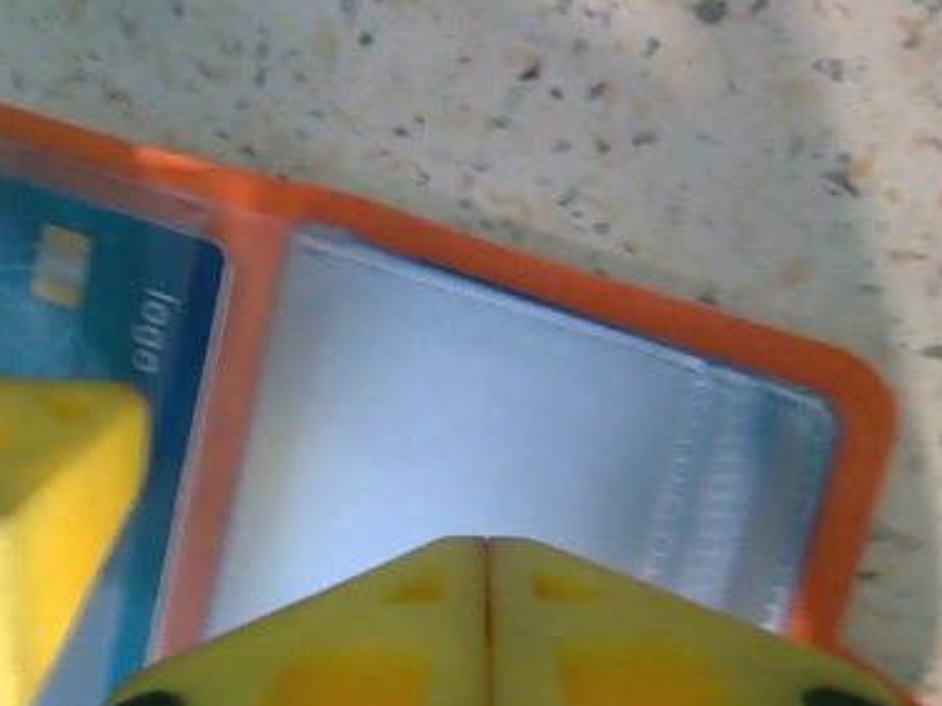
Horizontal and vertical move so the jaws point at the blue card? The offset is 6.5 centimetres left and 0.2 centimetres up.
Quick check: fingertips to the blue card, along the approach axis, how far? 5.5 centimetres more.
